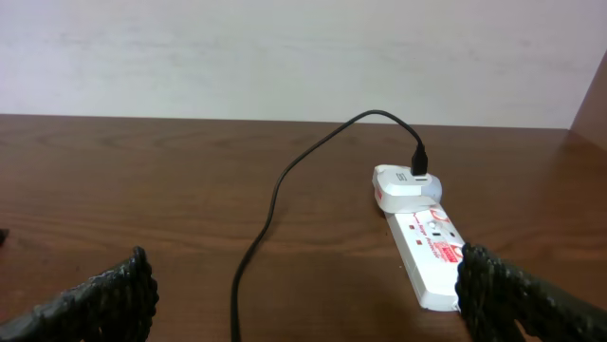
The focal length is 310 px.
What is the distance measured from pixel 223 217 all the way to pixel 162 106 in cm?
34.6

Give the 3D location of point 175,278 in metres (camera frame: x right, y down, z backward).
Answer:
(-0.119, 0.104, -0.292)

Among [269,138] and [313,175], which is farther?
[269,138]

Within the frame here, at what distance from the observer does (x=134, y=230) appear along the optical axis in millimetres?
349

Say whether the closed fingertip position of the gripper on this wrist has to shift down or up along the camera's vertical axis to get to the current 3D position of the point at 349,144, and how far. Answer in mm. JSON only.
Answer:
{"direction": "up", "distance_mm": 77}

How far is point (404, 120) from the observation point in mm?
622

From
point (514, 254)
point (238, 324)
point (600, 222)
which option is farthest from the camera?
point (600, 222)

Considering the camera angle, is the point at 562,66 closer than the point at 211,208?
No

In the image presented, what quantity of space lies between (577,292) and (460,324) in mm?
129

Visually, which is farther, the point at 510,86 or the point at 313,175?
the point at 510,86

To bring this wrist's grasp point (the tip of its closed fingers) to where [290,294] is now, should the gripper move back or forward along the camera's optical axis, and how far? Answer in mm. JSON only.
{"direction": "forward", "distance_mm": 182}

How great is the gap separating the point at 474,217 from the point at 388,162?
0.486 feet

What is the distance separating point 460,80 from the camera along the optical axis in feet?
1.897

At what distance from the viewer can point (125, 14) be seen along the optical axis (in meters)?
0.517

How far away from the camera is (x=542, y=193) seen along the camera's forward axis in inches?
16.38

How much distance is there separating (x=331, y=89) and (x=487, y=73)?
0.957 ft

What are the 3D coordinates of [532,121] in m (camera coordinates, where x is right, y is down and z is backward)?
(0.468, -0.098, -0.616)

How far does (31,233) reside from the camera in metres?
0.343

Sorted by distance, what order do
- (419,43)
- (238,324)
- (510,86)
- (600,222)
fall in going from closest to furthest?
(238,324)
(600,222)
(419,43)
(510,86)

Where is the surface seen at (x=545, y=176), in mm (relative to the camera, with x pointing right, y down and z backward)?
(362, 10, -450)

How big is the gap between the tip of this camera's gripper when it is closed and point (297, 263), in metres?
0.222

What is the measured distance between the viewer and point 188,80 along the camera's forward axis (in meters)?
0.576

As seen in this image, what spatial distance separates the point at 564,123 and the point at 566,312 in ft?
2.460

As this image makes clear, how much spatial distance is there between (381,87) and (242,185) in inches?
13.27

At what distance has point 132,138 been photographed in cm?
55.1

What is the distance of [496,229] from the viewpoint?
35.4cm

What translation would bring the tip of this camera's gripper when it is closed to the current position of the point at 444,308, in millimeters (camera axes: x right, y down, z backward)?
(122, 83, -165)
